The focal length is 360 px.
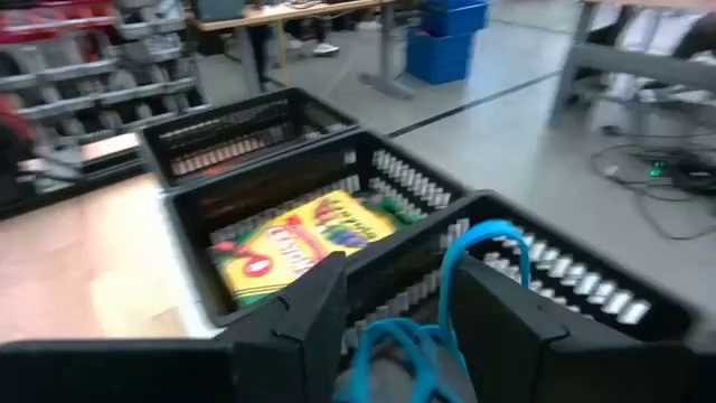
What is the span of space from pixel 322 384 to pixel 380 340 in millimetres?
114

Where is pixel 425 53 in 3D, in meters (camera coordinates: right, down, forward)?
(0.569, -1.295, 3.105)

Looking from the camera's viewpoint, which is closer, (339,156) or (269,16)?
(339,156)

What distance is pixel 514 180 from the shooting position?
198.9 centimetres

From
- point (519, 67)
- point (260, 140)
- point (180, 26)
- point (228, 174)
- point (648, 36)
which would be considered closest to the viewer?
point (228, 174)

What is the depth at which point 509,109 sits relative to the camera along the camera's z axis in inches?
107.04

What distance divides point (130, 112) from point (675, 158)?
3.055 m

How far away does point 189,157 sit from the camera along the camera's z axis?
0.320 m

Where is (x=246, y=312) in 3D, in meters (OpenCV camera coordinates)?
(-0.049, 0.048, 0.157)

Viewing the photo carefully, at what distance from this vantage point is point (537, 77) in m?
3.222

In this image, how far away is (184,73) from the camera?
2.047 metres

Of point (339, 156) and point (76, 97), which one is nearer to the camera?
point (339, 156)

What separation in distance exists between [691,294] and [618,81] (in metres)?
1.586

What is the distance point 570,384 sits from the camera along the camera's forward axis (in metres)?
0.052

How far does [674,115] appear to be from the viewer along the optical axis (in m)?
2.091

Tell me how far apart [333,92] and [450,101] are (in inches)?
39.12

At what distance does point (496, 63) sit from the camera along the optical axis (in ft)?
11.668

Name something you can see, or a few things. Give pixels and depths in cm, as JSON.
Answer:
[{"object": "crayon box", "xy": [299, 242], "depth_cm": 22.9}]
